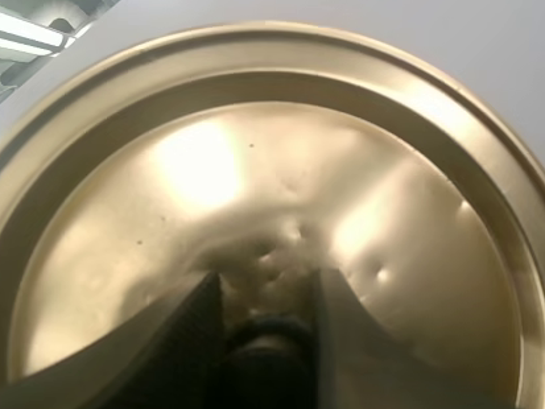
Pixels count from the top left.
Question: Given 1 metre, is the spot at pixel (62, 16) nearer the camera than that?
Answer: yes

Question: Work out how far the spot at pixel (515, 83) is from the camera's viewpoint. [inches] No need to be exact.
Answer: around 16 inches

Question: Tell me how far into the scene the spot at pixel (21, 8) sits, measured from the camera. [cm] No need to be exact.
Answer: around 74 centimetres

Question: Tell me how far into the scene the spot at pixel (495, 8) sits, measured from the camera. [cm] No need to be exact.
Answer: around 39 centimetres

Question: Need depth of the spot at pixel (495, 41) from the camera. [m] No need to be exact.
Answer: around 0.39 metres

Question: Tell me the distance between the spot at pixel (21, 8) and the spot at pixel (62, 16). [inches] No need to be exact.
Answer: around 2 inches

